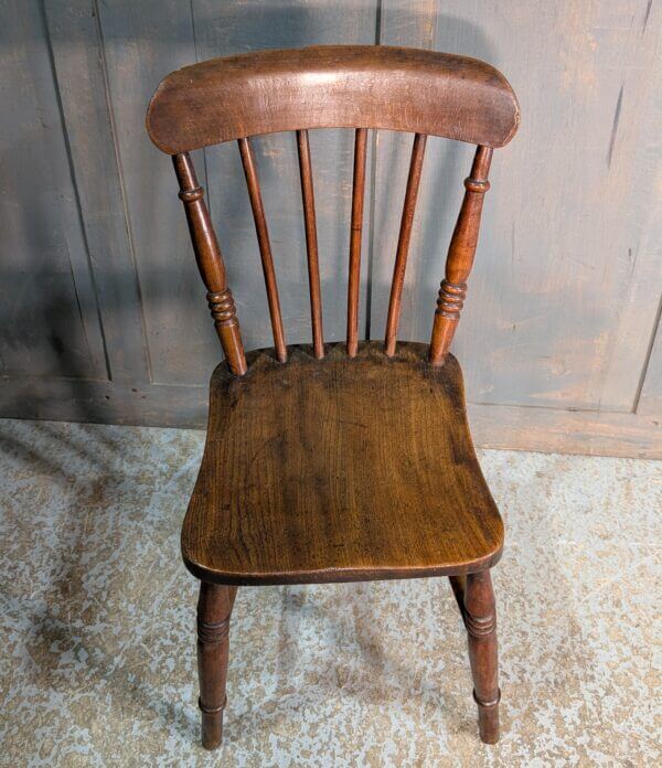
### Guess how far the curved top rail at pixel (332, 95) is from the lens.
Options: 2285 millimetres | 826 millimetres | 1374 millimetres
1374 millimetres

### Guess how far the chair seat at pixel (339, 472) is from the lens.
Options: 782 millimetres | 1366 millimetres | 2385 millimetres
1366 millimetres

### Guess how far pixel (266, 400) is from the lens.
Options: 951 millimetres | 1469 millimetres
1469 millimetres

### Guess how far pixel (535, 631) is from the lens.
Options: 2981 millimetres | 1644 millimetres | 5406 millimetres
1644 millimetres

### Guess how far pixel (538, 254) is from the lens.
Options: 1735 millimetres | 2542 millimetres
1735 millimetres

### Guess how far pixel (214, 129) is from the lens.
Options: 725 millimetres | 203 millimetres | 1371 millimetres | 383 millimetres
1371 millimetres

